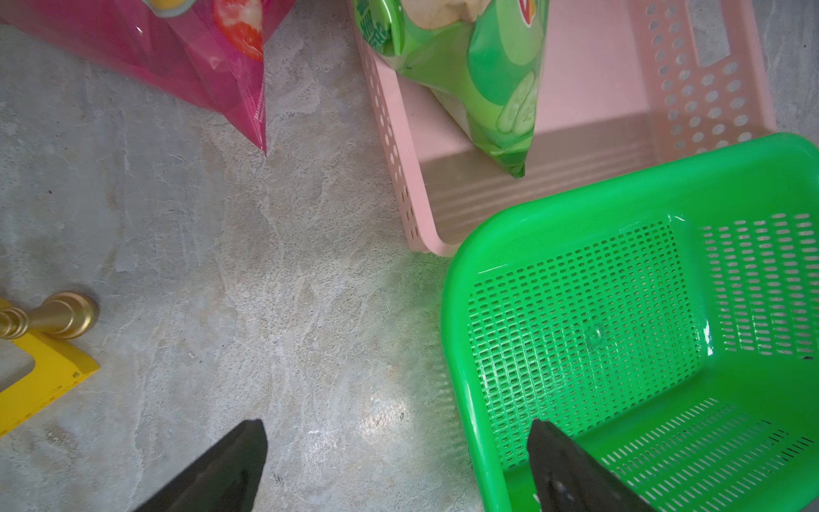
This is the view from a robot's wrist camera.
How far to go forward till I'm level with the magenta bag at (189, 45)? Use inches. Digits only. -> 4.4
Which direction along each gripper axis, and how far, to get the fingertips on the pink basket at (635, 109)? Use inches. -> 10.3 right, 3.5 up, 11.5 forward
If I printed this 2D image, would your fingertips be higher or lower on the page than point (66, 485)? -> higher
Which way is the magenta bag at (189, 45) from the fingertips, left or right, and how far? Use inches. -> 4.1 left
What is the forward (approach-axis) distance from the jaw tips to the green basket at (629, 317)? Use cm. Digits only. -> 18.2
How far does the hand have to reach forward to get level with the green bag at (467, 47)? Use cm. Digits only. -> 10.4
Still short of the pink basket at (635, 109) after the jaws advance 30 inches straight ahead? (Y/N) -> N
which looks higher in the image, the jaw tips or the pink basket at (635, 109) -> the pink basket at (635, 109)
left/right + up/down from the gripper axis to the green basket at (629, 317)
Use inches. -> 9.5 right, 3.7 down
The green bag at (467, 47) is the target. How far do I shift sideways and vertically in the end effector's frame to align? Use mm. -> 32 right, 113 up
